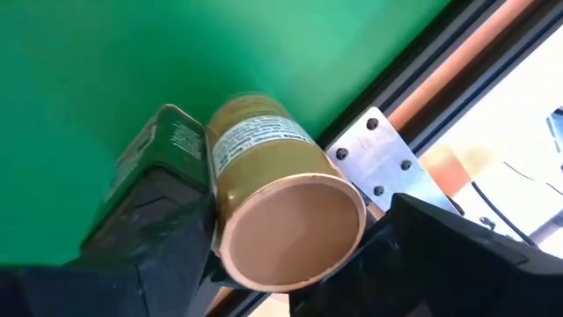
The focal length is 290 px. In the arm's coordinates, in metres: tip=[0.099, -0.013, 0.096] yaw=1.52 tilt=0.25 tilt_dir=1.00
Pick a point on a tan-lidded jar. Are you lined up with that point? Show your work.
Tan-lidded jar: at (286, 230)
Going straight down, the gripper lands at: (261, 114)
Gap right in the picture: about -0.010 m (measured in the arm's xy plane; from this camera angle, the point appears right of the landing spot)
Gap up in the picture: about -0.006 m
Picture right, in the arm's axes = (cos(yaw), sin(yaw)) = (cos(1.52), sin(1.52)) = (0.051, 0.999)
Picture up, in the arm's axes = (-sin(yaw), cos(yaw)) = (-0.999, 0.051)
Move = gap right * picture right + gap up * picture up = -0.010 * (0.051, 0.999) + (-0.006) * (-0.999, 0.051) = (0.005, -0.010) m
Goal = tip + move = (0.099, -0.013) + (0.005, -0.010) = (0.104, -0.023) m
Length of the move = sqrt(0.005^2 + (-0.010)^2) = 0.011 m
Lined up (within 0.02 m)? 0.011 < 0.02, so yes
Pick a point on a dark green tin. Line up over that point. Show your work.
Dark green tin: at (155, 172)
Going straight down, the gripper lands at: (261, 114)
Gap right in the picture: about -0.056 m
Gap up in the picture: about 0.008 m (measured in the arm's xy plane; from this camera angle, the point appears below the landing spot)
Picture right, in the arm's axes = (cos(yaw), sin(yaw)) = (cos(1.52), sin(1.52)) = (0.051, 0.999)
Picture up, in the arm's axes = (-sin(yaw), cos(yaw)) = (-0.999, 0.051)
Move = gap right * picture right + gap up * picture up = -0.056 * (0.051, 0.999) + 0.008 * (-0.999, 0.051) = (-0.011, -0.056) m
Goal = tip + move = (0.099, -0.013) + (-0.011, -0.056) = (0.088, -0.069) m
Length of the move = sqrt((-0.011)^2 + (-0.056)^2) = 0.057 m
Lined up already (within 0.02 m)? 0.057 >= 0.02, so no
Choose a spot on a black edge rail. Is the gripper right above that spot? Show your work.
Black edge rail: at (386, 97)
Going straight down, the gripper lands at: (261, 114)
Gap right in the picture: about 0.089 m
Gap up in the picture: about 0.011 m
Picture right, in the arm's axes = (cos(yaw), sin(yaw)) = (cos(1.52), sin(1.52)) = (0.051, 0.999)
Picture up, in the arm's axes = (-sin(yaw), cos(yaw)) = (-0.999, 0.051)
Move = gap right * picture right + gap up * picture up = 0.089 * (0.051, 0.999) + 0.011 * (-0.999, 0.051) = (-0.006, 0.089) m
Goal = tip + move = (0.099, -0.013) + (-0.006, 0.089) = (0.093, 0.076) m
Length of the move = sqrt((-0.006)^2 + 0.089^2) = 0.089 m
Lined up (within 0.02 m)? 0.089 >= 0.02, so no
